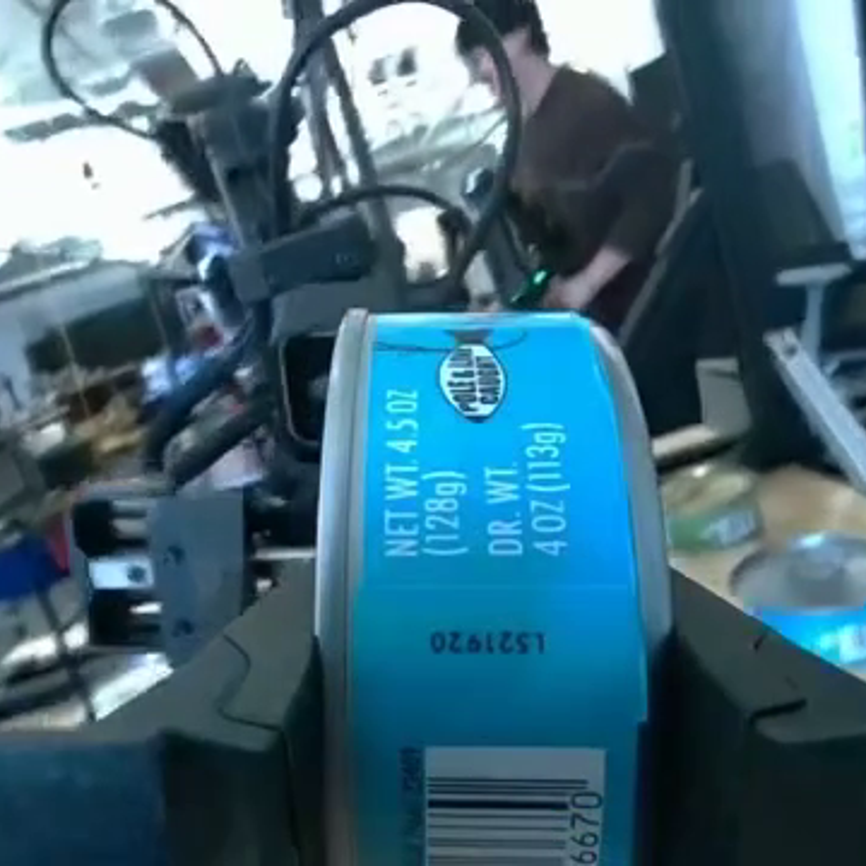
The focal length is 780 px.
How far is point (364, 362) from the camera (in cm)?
8.8
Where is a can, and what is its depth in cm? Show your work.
Location: (489, 566)
Endpoints: (318, 589), (667, 589)
Apparent size = 667 − 318 = 349 px
True size ≈ 3.4 cm
Distance = focal length × true size ÷ apparent size = 780 × 3.4 ÷ 349 = 7.6 cm
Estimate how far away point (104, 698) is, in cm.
55.3
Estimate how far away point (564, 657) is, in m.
0.072
